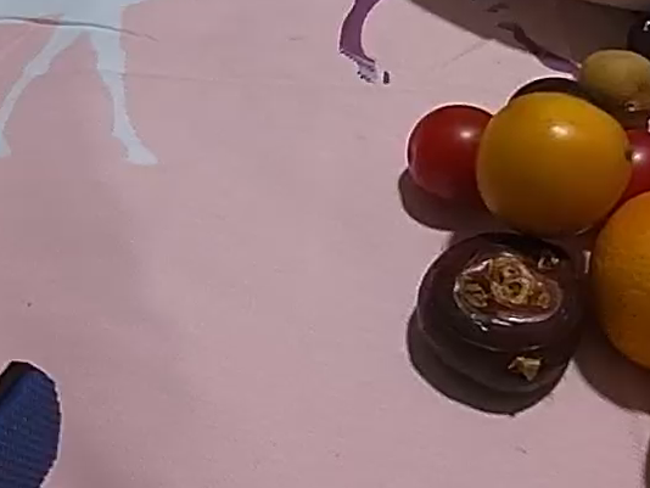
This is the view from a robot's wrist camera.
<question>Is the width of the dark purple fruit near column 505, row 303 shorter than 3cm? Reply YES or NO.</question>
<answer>NO</answer>
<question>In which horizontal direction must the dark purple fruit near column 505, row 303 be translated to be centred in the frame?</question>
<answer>left</answer>
